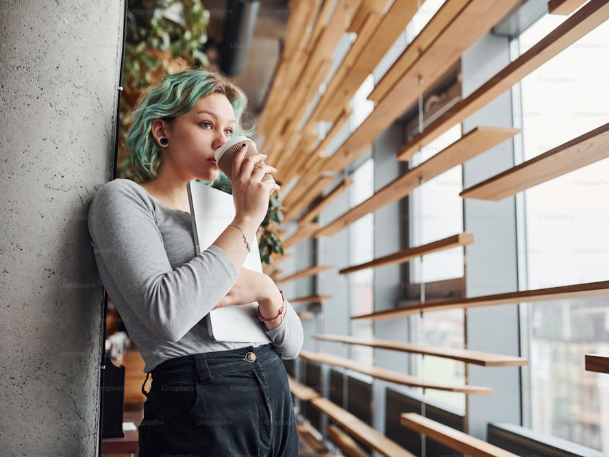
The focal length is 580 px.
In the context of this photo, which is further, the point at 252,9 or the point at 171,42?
the point at 252,9

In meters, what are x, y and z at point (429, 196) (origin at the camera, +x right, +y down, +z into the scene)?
(0.63, -0.16, 2.89)

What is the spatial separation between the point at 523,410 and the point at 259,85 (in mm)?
5175

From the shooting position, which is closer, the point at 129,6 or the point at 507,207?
the point at 507,207

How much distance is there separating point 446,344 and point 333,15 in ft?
5.27

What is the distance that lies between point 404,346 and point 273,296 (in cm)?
98

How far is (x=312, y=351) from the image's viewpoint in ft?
15.8

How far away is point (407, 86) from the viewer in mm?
1827

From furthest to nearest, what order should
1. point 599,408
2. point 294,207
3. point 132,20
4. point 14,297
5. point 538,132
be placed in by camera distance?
point 294,207
point 132,20
point 538,132
point 599,408
point 14,297

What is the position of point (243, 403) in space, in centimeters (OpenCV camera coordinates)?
(-11, 31, 104)

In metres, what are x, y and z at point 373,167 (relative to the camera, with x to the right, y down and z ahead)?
(0.40, -0.35, 3.34)

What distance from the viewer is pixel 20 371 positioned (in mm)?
1072

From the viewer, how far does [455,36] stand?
5.02 feet

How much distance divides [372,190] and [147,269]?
2.86 metres

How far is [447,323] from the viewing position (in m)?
2.60

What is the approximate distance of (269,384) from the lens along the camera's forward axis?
3.59 feet

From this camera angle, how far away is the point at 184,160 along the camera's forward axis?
1.27 meters

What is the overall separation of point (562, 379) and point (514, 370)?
0.19 meters

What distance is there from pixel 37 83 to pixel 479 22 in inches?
41.5

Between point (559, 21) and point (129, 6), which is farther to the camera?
point (129, 6)

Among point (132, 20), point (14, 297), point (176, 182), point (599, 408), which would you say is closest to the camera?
point (14, 297)

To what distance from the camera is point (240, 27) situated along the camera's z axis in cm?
423

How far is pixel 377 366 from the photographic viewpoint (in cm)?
313
